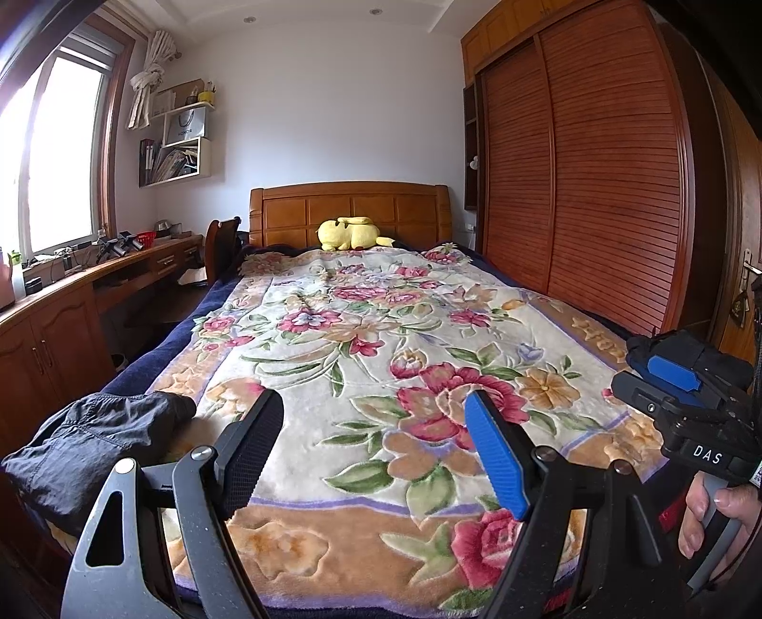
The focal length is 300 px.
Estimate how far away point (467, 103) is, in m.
1.730
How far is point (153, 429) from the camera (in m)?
0.349
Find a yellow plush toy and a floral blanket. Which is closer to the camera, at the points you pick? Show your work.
Yellow plush toy: pixel (345, 233), depth ≈ 172.0 cm
Floral blanket: pixel (374, 506), depth ≈ 32.6 cm
Comparison: 32.6 < 172.0
Closer to the camera: floral blanket
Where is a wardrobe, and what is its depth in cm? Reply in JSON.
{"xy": [601, 207], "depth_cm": 77.5}
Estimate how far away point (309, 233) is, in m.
1.906
